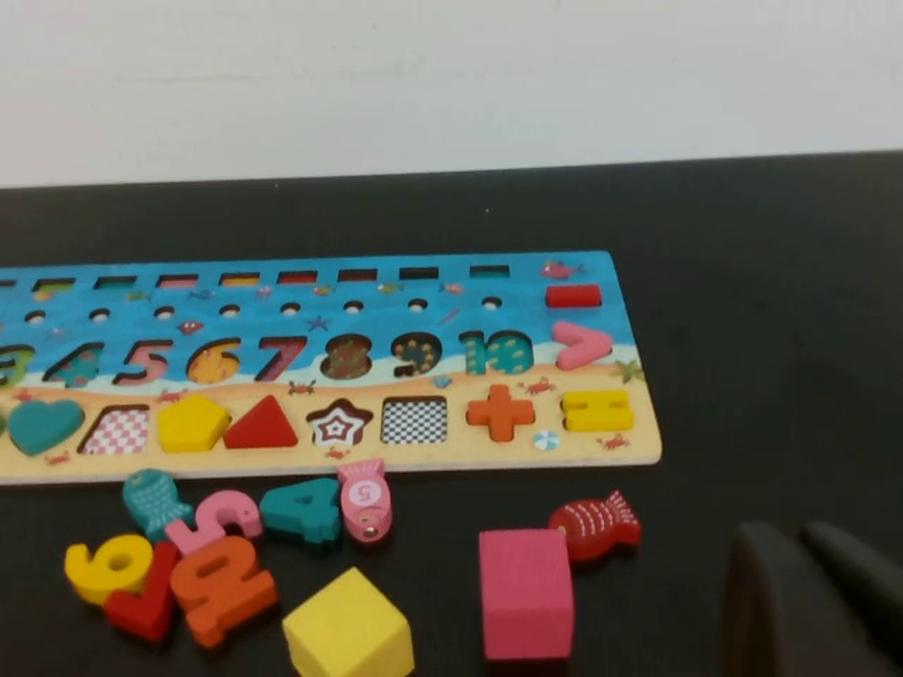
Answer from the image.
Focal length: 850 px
> To pick up the yellow block at (195,422), how wide is it across? Answer in cm.
Maybe 3.6 cm.
> the depth at the teal heart at (38,423)? Answer in cm.
It's 45.3 cm away.
> camera to the yellow block at (195,422) distance pls
Answer in cm.
It's roughly 44.7 cm from the lens.
> What distance is the magenta cube from the camera at? Answer in cm.
Approximately 33.2 cm.
